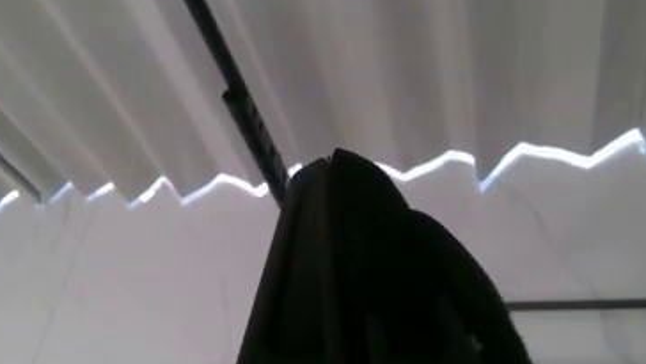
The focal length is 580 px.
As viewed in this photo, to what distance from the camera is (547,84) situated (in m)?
1.332

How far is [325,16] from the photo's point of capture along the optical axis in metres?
1.228

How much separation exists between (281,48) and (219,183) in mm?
492

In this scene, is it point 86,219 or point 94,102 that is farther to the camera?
point 86,219

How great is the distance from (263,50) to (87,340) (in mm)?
836

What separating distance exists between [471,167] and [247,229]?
0.586m

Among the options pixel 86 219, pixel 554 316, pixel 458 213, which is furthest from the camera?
pixel 86 219

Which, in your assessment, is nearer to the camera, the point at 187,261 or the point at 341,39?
the point at 341,39

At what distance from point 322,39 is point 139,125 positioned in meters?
0.547

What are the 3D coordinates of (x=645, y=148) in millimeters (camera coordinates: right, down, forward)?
(743, -78, 1385)

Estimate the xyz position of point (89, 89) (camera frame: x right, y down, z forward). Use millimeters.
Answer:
(-568, -225, 1377)

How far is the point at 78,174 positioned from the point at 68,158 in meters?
0.073

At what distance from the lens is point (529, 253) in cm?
129.3

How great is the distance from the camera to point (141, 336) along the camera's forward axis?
4.536ft

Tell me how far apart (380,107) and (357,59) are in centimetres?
15.3

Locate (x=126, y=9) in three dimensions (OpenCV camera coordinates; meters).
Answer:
(-0.413, -0.364, 1.200)

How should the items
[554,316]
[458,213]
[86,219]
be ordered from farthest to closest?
[86,219], [458,213], [554,316]

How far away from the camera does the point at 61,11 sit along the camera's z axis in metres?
1.202

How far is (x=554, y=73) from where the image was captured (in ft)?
4.287

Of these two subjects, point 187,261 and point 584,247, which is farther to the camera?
point 187,261

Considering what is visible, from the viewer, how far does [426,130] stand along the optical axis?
146.8cm

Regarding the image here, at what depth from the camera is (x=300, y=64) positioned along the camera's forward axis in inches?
51.90

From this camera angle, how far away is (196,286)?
1430 millimetres
